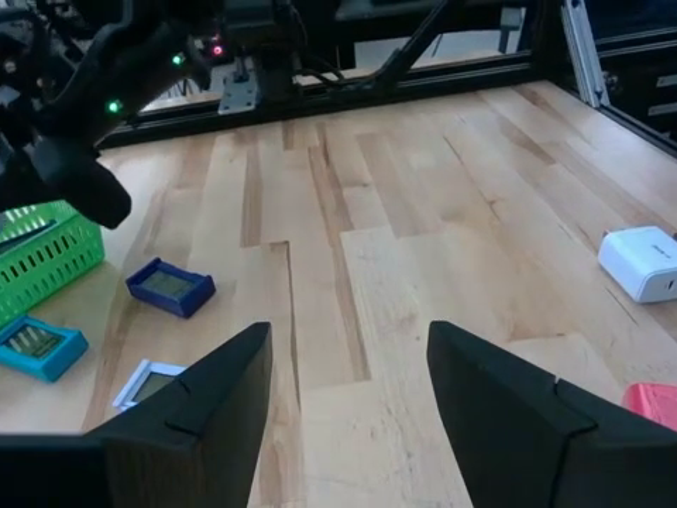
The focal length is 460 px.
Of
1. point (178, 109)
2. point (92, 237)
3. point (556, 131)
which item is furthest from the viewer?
point (178, 109)

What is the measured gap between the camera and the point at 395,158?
49.2 centimetres

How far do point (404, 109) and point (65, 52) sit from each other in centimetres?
41.2

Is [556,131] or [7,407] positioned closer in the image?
[7,407]

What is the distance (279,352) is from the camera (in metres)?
0.294

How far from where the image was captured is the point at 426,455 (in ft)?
0.759

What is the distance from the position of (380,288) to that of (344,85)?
39.1 centimetres

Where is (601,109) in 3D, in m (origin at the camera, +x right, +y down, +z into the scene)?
(0.301, -0.166, 0.542)

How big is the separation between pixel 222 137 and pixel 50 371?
0.382 m

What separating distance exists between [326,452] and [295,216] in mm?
233

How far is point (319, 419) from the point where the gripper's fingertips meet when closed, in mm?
160

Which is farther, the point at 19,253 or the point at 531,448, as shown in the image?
the point at 19,253

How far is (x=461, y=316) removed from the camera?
304 millimetres

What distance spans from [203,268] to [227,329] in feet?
0.257

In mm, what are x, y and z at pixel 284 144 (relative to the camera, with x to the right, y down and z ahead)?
(-67, -132, 553)

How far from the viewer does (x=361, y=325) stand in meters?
0.307

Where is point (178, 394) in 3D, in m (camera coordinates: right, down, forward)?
(-0.024, 0.021, 0.067)

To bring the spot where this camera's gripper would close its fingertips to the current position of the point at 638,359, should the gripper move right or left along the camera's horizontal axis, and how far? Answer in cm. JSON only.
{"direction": "right", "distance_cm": 16.5}

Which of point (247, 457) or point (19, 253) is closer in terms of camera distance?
point (247, 457)

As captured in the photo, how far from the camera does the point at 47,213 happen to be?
0.417m

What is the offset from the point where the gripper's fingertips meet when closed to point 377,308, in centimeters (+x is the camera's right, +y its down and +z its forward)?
(2.3, 1.7, 20.8)

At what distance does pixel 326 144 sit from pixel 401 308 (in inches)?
11.22

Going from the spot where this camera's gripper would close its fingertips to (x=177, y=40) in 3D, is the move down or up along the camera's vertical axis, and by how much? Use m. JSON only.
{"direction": "up", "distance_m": 0.153}

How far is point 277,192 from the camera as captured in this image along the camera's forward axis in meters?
0.459

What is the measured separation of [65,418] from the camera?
10.48 inches

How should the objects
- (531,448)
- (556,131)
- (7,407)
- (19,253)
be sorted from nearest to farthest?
(531,448) < (7,407) < (19,253) < (556,131)

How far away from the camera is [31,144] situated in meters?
0.274
